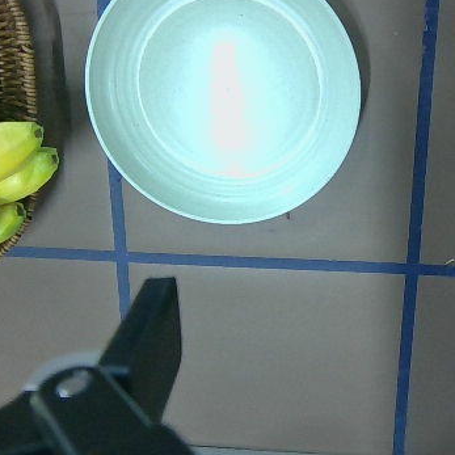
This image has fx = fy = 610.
Horizontal and vertical move so the jaws point at the plate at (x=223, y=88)? Use a full sentence. Relative to where the gripper currently aims, the plate lies 89 millimetres to the left and 14 millimetres up.
Compute the depth of the plate in camera coordinates. Tell me briefly. The camera is separated from the plate by 454 millimetres.
